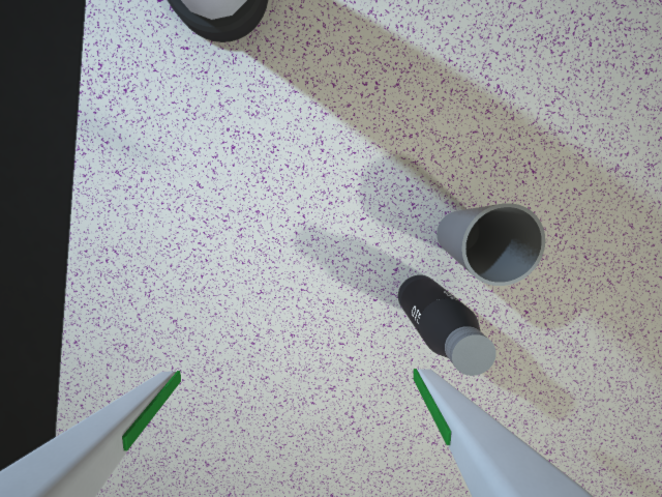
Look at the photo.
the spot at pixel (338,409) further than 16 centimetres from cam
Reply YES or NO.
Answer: YES.
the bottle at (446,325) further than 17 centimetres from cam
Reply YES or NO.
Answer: YES.
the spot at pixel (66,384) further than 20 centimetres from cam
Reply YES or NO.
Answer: YES.
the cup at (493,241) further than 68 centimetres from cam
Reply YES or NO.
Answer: NO.
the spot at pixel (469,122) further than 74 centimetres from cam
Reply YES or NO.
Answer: NO.
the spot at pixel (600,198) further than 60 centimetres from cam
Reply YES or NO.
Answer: NO.
